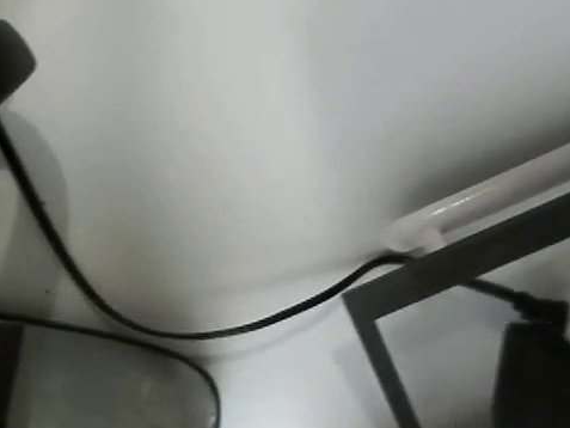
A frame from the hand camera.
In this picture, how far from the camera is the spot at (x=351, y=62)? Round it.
55 cm
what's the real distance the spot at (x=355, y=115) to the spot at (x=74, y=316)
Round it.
22 cm
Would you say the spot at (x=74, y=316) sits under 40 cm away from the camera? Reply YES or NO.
NO
